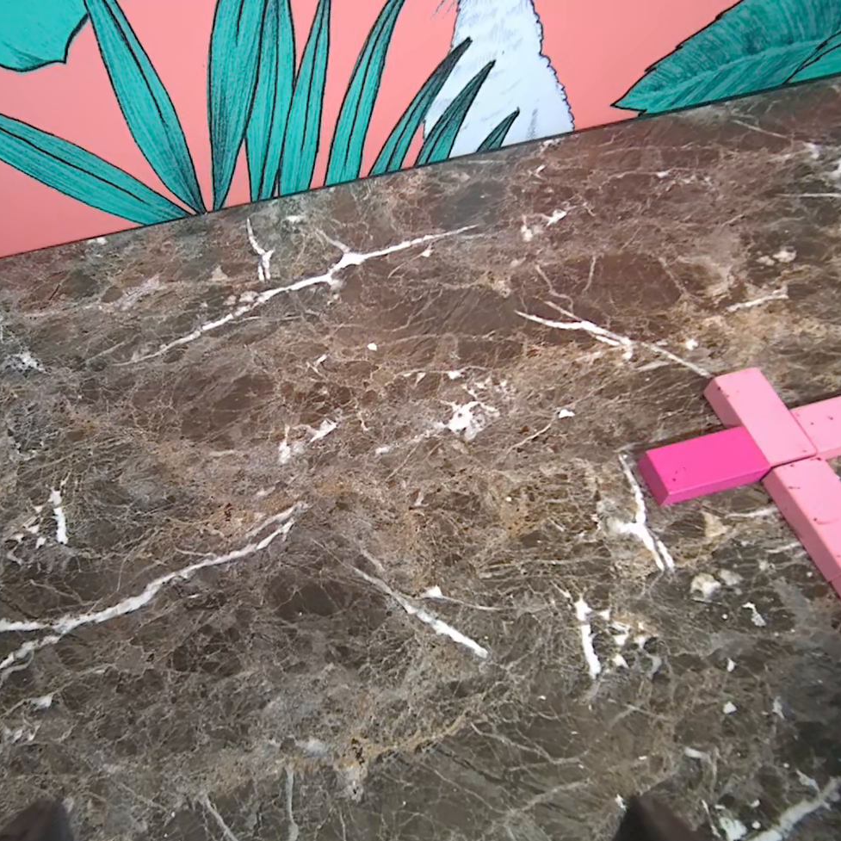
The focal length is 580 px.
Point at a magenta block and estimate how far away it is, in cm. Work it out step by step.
Pixel: (708, 464)
Endpoints: (646, 481), (761, 450)
Size in the image = sqrt((761 - 646)^2 + (481 - 450)^2) = 119 px
Actual size ≈ 6.7 cm
Distance = focal length * actual size / size in the image = 580 * 6.7 / 119 = 32.7 cm
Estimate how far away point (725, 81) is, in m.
0.519
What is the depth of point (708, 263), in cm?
41.4
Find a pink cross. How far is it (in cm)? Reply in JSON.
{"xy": [776, 446], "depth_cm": 32.8}
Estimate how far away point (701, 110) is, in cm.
49.3
